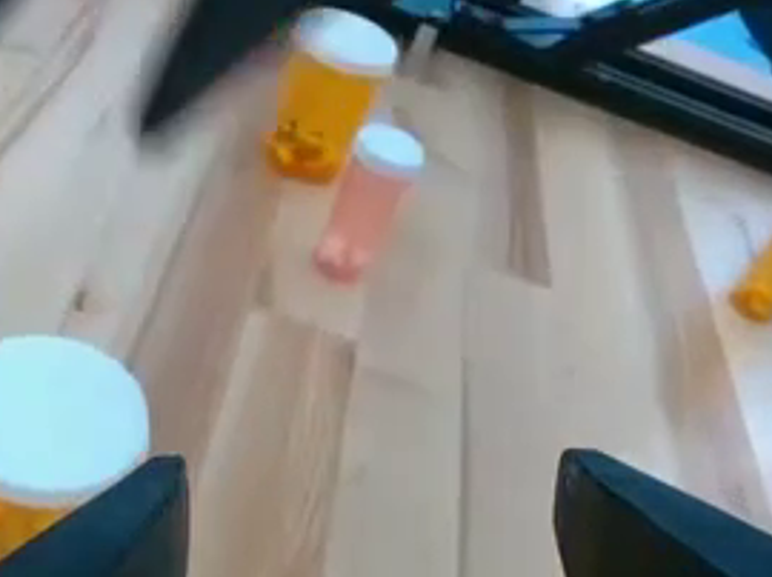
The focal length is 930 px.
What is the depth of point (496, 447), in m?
0.343
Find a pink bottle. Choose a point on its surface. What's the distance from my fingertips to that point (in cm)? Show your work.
Where the fingertips would meet: pixel (372, 496), depth ≈ 11.0 cm
Pink bottle: pixel (387, 152), depth ≈ 34.7 cm
Forward = object depth − fingertip depth = 34.7 − 11.0 = 23.7 cm
Right of the fingertips ≈ 2.7 cm
Down from the fingertips ≈ -8.7 cm
Distance = √(forward² + right² + down²) = √(23.7² + 2.7² + (-8.7)²) = 25.4 cm
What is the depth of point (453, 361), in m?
0.369
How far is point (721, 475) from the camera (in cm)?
37.2
